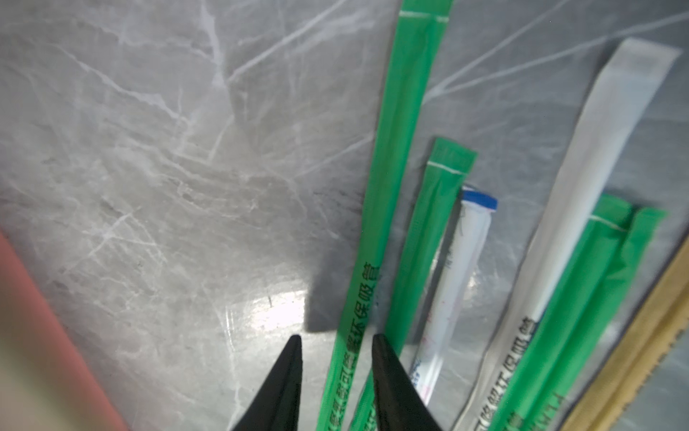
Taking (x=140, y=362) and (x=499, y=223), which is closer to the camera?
(x=499, y=223)

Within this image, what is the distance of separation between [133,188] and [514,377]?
0.17m

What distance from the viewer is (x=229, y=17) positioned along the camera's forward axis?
3.11 inches

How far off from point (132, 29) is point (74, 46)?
25mm

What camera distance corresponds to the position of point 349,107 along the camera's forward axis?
0.266 feet

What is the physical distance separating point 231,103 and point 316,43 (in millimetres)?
35

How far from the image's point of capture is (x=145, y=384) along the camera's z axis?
0.400 feet

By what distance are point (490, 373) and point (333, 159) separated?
100 millimetres

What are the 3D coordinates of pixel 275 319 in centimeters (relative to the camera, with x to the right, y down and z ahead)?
(-2.7, 4.3, 10.4)

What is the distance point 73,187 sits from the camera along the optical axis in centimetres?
10.1

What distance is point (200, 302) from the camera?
0.349ft

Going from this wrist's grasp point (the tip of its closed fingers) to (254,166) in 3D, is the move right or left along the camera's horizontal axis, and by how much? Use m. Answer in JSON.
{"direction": "left", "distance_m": 0.031}

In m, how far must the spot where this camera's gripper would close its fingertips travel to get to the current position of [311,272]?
0.03

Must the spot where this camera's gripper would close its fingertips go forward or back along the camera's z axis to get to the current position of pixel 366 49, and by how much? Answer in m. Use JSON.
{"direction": "back", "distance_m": 0.019}

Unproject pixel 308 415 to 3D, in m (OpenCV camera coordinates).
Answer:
(-0.014, 0.090, 0.114)

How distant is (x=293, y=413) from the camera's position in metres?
0.08

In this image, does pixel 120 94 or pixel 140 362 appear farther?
pixel 140 362

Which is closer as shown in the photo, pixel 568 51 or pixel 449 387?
pixel 568 51

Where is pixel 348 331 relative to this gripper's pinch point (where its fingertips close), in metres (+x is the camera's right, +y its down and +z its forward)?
(0.004, -0.006, 0.001)

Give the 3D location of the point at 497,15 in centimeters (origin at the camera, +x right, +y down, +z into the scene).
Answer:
(4.7, -5.3, 7.0)

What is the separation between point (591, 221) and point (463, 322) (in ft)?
0.17

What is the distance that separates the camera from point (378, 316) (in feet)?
0.32

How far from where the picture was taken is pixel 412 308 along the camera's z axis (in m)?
0.09

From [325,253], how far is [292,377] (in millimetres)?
39

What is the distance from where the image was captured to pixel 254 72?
0.08 meters
